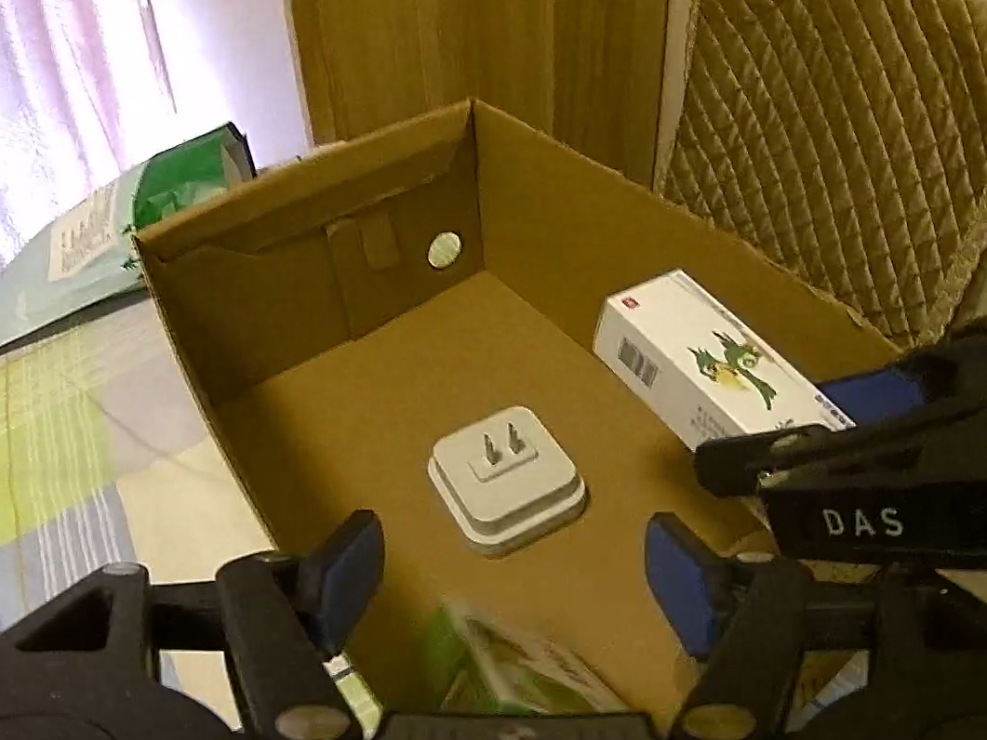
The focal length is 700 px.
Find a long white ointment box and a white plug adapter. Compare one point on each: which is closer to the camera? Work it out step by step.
Long white ointment box: at (711, 359), depth ~ 21.9 cm
White plug adapter: at (506, 489), depth ~ 31.4 cm
Comparison: 21.9 < 31.4
Closer: long white ointment box
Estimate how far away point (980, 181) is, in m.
0.517
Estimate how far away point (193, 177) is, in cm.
45.6
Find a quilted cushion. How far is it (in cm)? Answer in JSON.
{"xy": [841, 136], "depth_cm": 63.4}
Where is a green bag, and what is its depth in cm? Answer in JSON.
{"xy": [97, 247], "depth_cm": 44.9}
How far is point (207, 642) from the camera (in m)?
0.088
